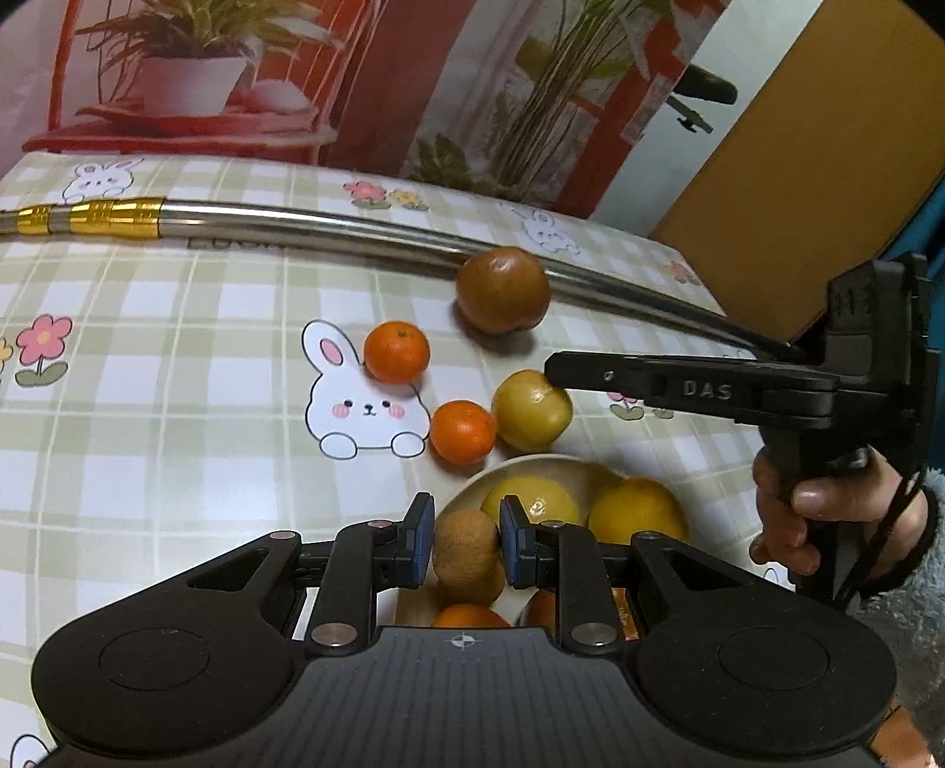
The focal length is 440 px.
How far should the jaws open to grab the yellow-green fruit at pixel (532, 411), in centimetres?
4.0 centimetres
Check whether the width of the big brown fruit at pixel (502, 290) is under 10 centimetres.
Yep
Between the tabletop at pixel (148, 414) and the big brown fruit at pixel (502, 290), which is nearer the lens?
The tabletop
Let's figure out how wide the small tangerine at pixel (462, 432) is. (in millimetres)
33 millimetres
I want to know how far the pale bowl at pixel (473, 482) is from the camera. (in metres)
0.193 metres
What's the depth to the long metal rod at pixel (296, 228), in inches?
10.1 inches
